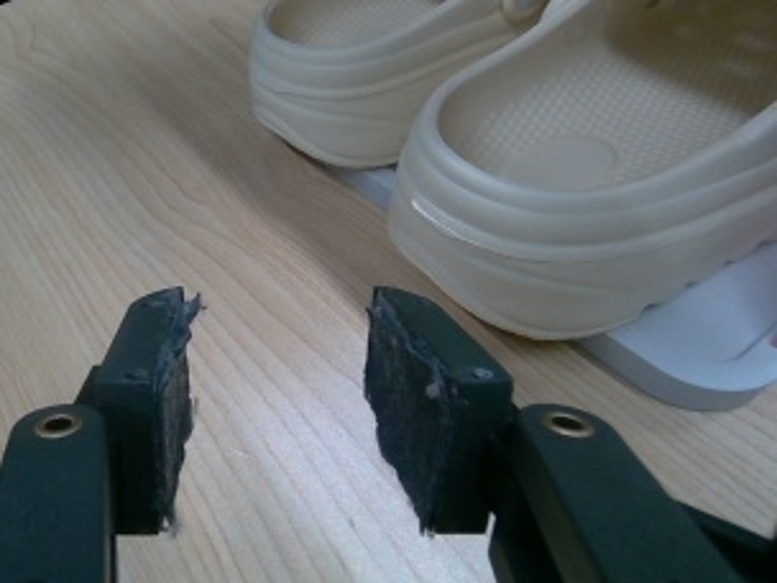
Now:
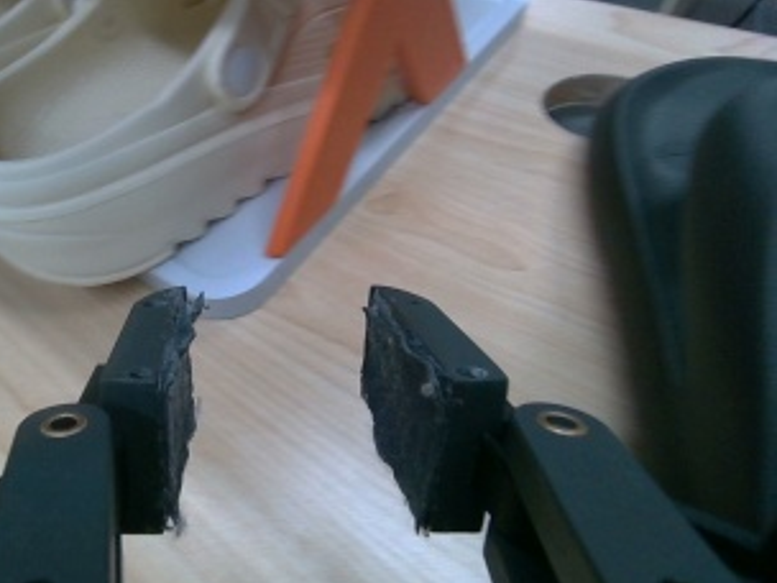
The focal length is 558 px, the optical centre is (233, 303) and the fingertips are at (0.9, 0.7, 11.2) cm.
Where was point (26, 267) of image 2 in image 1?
[475, 303]
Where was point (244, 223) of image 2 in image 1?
[724, 291]
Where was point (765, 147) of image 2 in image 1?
out of view
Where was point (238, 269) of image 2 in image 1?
[731, 356]
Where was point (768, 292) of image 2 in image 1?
out of view
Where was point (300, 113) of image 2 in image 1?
out of view
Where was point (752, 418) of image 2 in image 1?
out of view
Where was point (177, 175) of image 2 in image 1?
[717, 230]
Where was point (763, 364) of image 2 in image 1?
out of view
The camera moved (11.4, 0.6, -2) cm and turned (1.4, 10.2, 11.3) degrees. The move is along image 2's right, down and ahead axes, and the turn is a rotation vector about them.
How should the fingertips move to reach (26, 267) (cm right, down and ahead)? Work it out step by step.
Same point in image 1: (475, 303)
Lens distortion: small
Corrected for the turn = (475, 303) rotated by (-1.4, -10.2, -11.3) degrees = (362, 281)
Disparity in x = 362 - 26 = 336 px
Pixels from centre = 362 - 233 = 129 px
Depth = (focal length * move right - pixels from centre * move ahead) / disparity = (558 * 11.4 - 129 * (-2)) / 336 = (6361.2 - (-258)) / 336 = 6619.2 / 336 = 19.7 cm
Right of the camera = (x - centre x) * depth / focal length = (26 - 233) * 19.7 / 558 = -7.3 cm
Down from the camera = (y - centre y) * depth / focal length = (267 - 303) * 19.7 / 558 = -1.3 cm
From the fingertips = (right, down, depth) - fingertips = (-7.3, -1.3, 19.7) - (0.9, 0.7, 11.2) = (-8.2, -2.0, 8.5) cm
Between the fingers? no
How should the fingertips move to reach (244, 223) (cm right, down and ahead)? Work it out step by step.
Same point in image 1: (724, 291)
Lens distortion: small
Corrected for the turn = (724, 291) rotated by (-1.4, -10.2, -11.3) degrees = (561, 230)
Disparity in x = 561 - 244 = 317 px
Pixels from centre = 561 - 233 = 328 px
Depth = (focal length * move right - pixels from centre * move ahead) / disparity = (558 * 11.4 - 328 * (-2)) / 317 = (6361.2 - (-656)) / 317 = 7017.2 / 317 = 22.1 cm
Right of the camera = (x - centre x) * depth / focal length = (244 - 233) * 22.1 / 558 = 0.4 cm
Down from the camera = (y - centre y) * depth / focal length = (223 - 303) * 22.1 / 558 = -3.2 cm
From the fingertips = (right, down, depth) - fingertips = (0.4, -3.2, 22.1) - (0.9, 0.7, 11.2) = (-0.5, -3.9, 10.9) cm
Between the fingers? no
